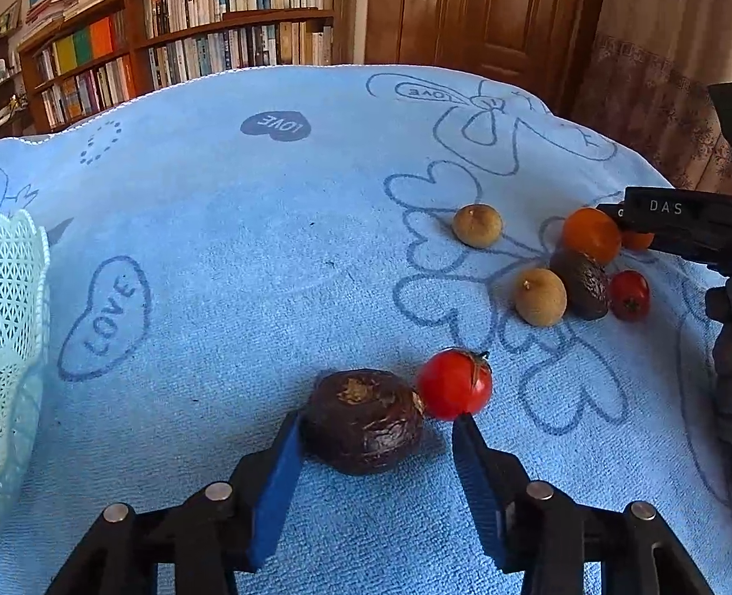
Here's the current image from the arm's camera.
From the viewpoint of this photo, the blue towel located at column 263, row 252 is 187 mm away.
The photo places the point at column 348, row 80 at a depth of 389 mm.
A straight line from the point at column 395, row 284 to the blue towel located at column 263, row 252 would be 72 mm long.
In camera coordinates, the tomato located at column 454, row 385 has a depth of 118 mm.
